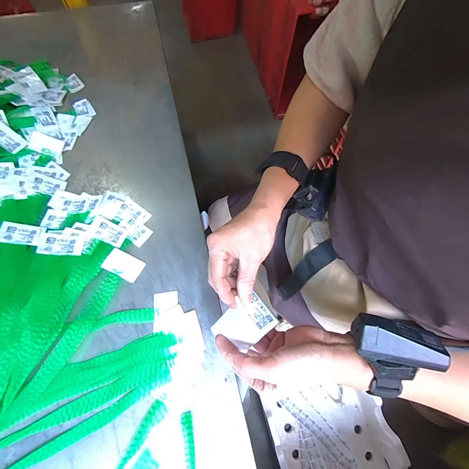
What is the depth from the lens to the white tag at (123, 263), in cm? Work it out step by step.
Edge pixels: (107, 256), (140, 274)
Real size across the view ≈ 6.4 cm
Size in pixels = √((140 − 107)² + (274 − 256)²) = 38 px
Focal length ≈ 240 px
Depth = focal length × real size ÷ size in pixels = 240 × 6.4 ÷ 38 = 40.4 cm
